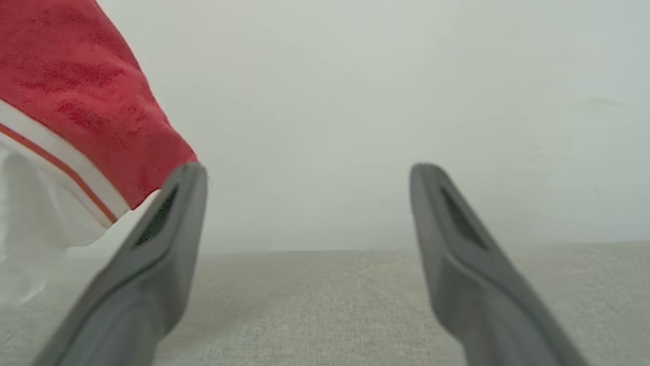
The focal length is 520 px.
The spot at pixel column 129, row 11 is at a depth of 22.0 inches.
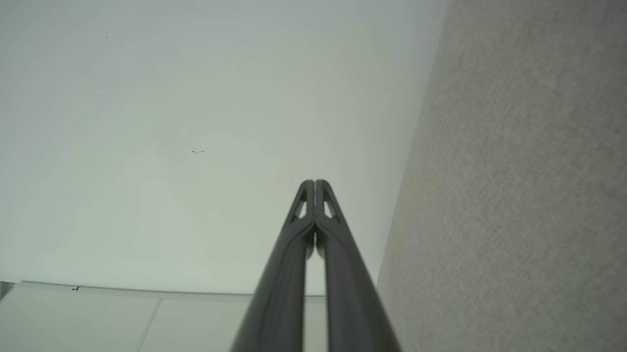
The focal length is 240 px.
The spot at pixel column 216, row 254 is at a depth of 31.3 inches.
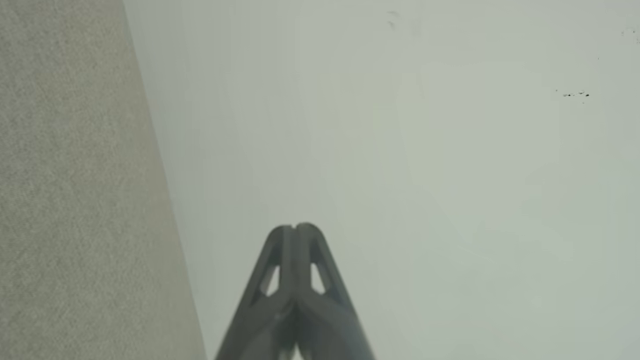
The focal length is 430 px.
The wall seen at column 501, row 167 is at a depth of 24.3 inches.
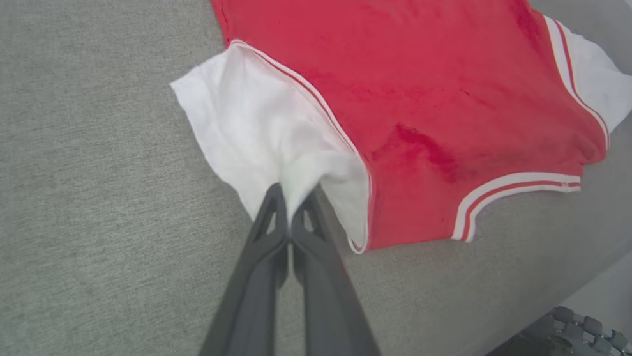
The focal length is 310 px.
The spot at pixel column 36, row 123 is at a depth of 6.7 inches.
